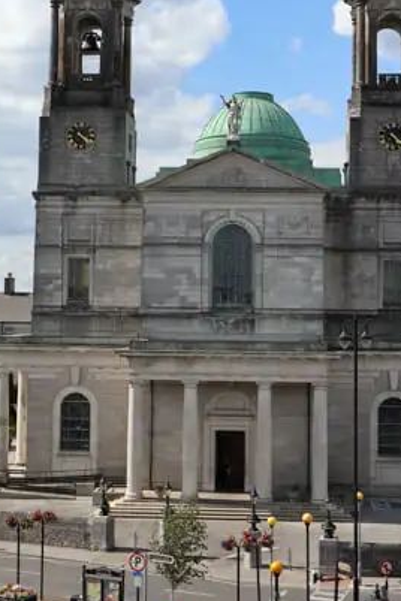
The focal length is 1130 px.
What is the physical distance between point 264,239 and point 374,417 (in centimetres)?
973

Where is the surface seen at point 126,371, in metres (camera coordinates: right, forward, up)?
(-3.53, 54.40, -3.39)

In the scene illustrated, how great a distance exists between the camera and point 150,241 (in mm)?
53110

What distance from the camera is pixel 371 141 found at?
5498 centimetres

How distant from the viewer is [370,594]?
35.1m

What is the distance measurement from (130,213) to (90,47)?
378 inches

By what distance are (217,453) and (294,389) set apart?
4614mm

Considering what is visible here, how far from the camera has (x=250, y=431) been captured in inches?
2054

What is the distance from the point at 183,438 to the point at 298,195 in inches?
486

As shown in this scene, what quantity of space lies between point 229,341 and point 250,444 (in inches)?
203

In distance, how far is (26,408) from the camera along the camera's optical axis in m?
56.9

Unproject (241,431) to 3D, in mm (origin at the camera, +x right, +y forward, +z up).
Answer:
(1898, 52414, -6020)

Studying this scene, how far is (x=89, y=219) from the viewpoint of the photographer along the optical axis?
55.8 meters

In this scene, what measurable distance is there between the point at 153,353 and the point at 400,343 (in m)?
11.5

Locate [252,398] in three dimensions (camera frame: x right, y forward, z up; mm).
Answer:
(2375, 52245, -4498)

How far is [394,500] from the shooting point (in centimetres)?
5175

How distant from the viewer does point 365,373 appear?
172ft

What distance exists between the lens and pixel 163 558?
35.1 m
